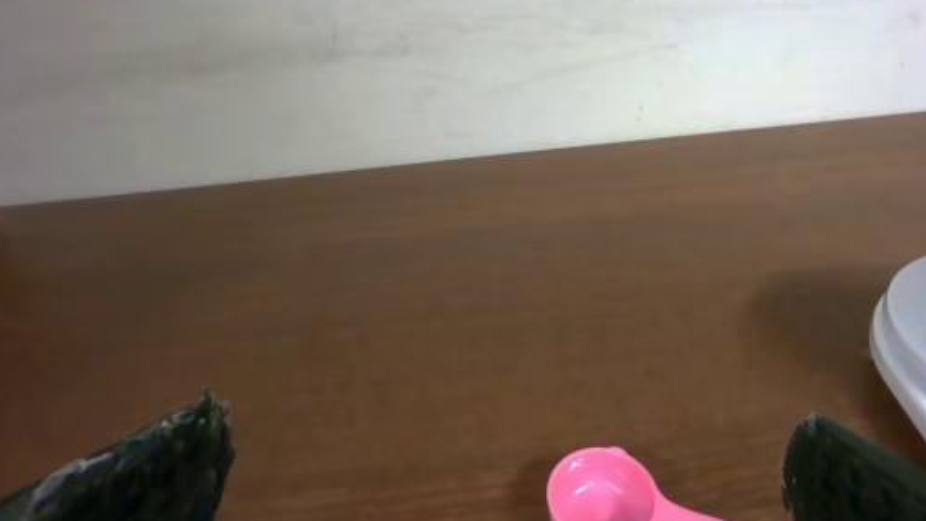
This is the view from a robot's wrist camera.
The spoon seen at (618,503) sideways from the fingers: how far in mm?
45 to the right

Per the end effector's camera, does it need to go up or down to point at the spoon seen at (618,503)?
down

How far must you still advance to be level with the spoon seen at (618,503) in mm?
110

